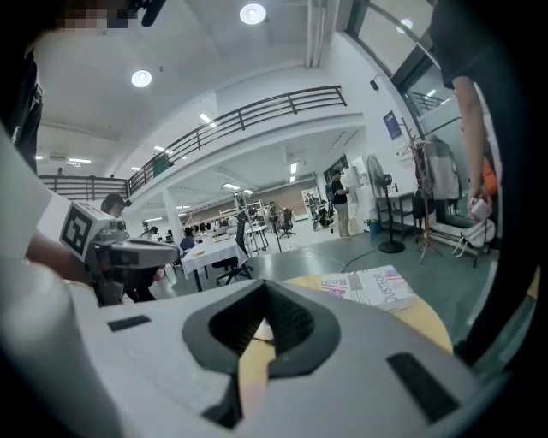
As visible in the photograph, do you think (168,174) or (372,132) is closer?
(372,132)

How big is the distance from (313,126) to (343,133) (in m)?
1.301

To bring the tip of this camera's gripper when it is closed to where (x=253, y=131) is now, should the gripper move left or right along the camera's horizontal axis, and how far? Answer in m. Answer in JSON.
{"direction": "left", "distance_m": 0.284}

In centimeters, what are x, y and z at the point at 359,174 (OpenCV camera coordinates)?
(224.2, -105.0, 264.2)

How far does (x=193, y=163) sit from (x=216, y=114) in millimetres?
2907

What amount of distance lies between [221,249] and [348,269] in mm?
1644

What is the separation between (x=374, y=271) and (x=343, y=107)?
3496 mm

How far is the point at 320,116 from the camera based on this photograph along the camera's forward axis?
7.294 ft

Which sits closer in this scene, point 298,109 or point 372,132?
point 372,132

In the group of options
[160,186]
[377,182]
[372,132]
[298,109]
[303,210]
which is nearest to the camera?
[377,182]

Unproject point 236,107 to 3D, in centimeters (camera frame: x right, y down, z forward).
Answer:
(-79.6, -296.9, 277.0)

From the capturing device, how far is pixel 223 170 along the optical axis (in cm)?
361.6

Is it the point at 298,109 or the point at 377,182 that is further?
the point at 298,109

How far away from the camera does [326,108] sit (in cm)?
239.8

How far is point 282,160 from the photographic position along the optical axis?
13.574ft

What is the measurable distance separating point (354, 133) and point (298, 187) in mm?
3016

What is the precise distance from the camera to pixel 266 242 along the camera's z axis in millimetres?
4405

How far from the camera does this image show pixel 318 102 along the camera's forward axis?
2.437 meters

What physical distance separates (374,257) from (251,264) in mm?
2226

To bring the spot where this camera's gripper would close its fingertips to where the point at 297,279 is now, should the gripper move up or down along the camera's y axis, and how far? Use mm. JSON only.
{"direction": "down", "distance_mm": 210}

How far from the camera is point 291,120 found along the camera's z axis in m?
2.337

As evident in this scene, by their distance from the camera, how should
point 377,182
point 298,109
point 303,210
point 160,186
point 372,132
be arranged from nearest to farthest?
point 377,182, point 372,132, point 298,109, point 160,186, point 303,210

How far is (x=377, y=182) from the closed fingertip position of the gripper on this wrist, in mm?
2231

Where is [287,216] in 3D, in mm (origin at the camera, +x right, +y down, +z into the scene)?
(784, -51, 4851)

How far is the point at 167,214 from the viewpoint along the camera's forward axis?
316.6cm

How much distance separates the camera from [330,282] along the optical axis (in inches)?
14.78

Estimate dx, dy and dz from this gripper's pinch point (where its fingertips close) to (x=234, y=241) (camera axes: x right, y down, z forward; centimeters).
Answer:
(-40.7, 24.8, 149.8)
